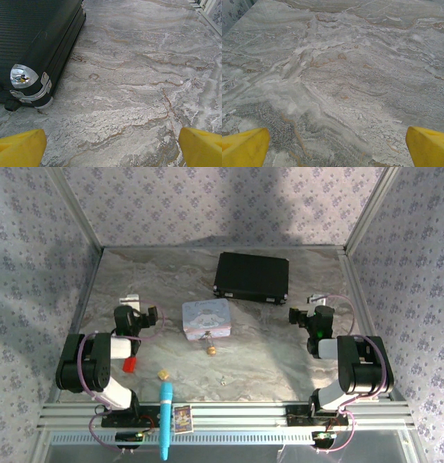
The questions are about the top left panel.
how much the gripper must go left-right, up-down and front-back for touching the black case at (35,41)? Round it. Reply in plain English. Should be 0.08 metres to the left, 0.05 metres up and 0.07 metres forward.
